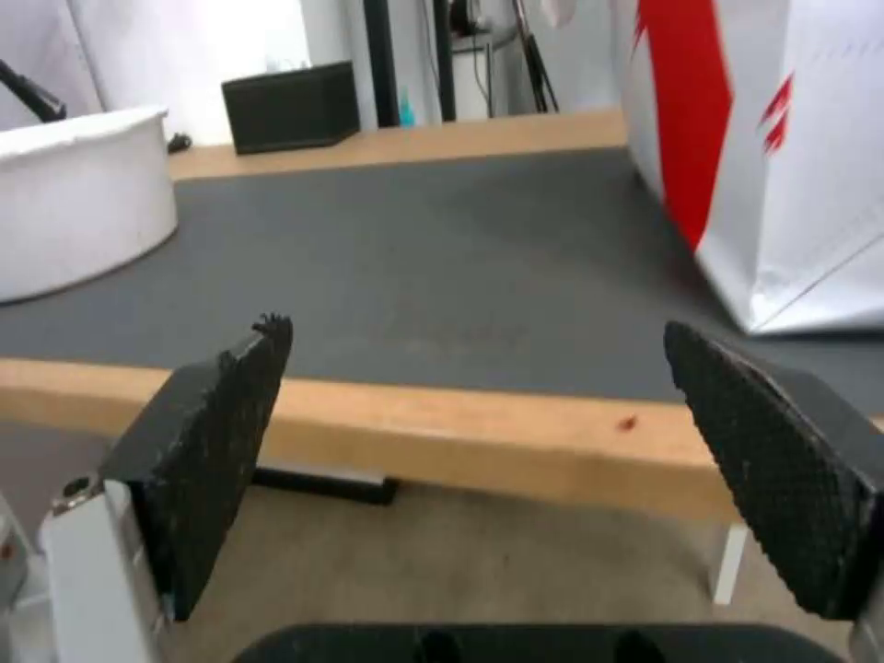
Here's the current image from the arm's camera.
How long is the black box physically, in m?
0.222
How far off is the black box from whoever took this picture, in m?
0.761
